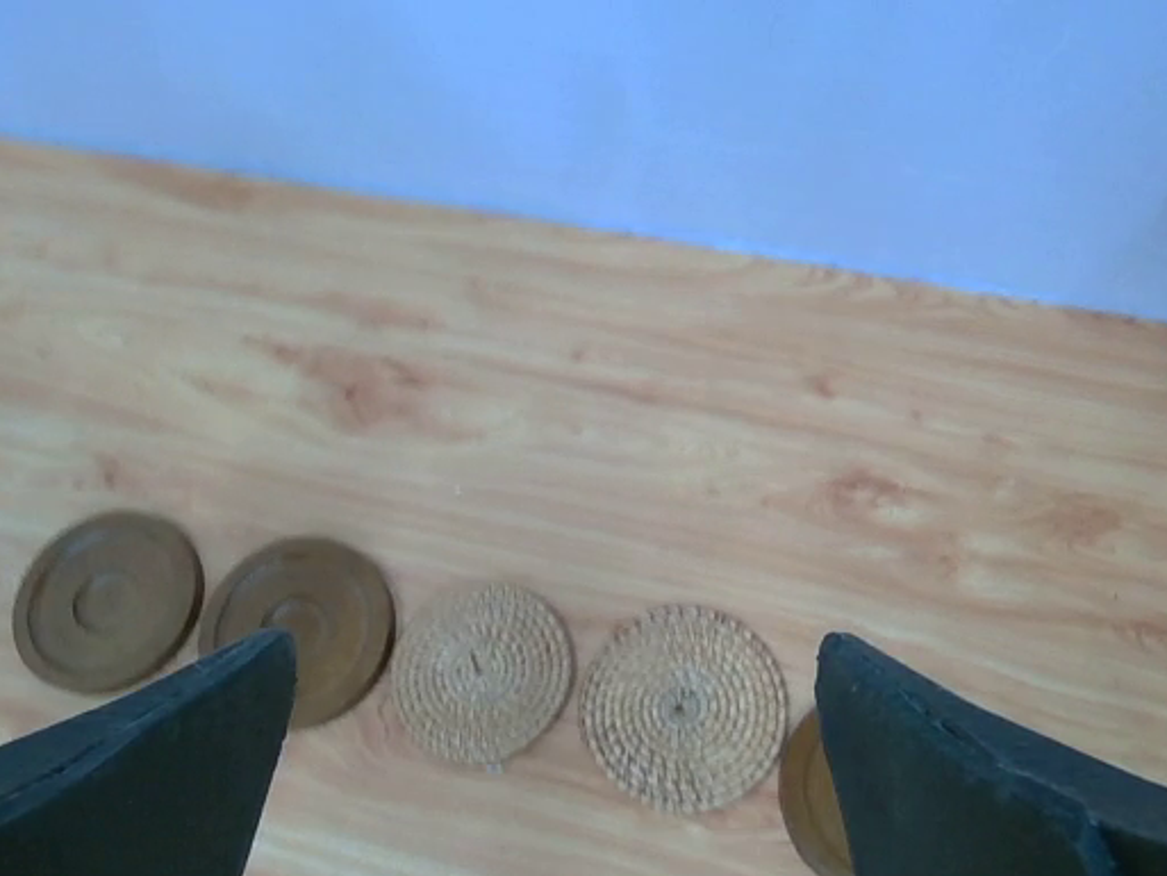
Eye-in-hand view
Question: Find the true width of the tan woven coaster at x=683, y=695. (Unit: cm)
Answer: 10.4

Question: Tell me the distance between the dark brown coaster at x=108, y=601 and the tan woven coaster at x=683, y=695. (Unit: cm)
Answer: 33.4

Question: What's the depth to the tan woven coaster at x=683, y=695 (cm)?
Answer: 46.2

